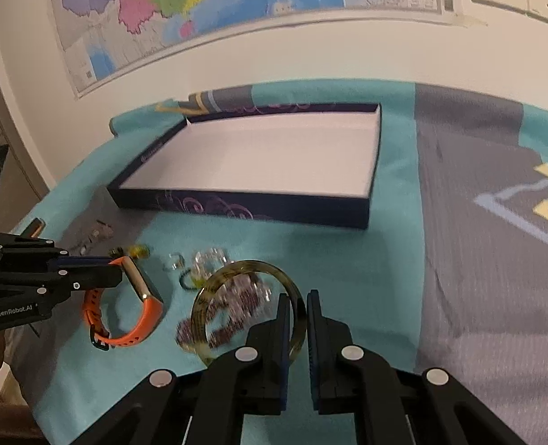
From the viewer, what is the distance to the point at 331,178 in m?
0.25

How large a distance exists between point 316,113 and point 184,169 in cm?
18.2

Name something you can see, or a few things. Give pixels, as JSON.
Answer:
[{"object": "tortoiseshell bangle", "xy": [222, 277]}]

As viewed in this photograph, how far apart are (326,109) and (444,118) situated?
0.562 ft

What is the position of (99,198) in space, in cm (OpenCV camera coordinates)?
(-25.6, -3.7, 34.3)

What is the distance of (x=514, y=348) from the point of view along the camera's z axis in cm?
9.8

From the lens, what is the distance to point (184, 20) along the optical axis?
0.38 metres

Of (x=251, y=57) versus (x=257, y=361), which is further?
(x=251, y=57)

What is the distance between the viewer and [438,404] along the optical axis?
1.79 inches

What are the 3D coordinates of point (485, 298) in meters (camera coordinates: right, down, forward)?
(0.130, 0.047, 0.129)

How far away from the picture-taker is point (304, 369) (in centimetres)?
13.2

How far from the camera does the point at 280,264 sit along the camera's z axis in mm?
191

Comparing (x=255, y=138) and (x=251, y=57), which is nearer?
(x=255, y=138)

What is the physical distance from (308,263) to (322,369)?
4.71 inches

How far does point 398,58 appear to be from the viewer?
306 millimetres

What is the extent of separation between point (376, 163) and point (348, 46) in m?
0.21

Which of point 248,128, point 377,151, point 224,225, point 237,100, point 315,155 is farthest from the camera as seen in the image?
point 237,100

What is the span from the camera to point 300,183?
0.835 ft
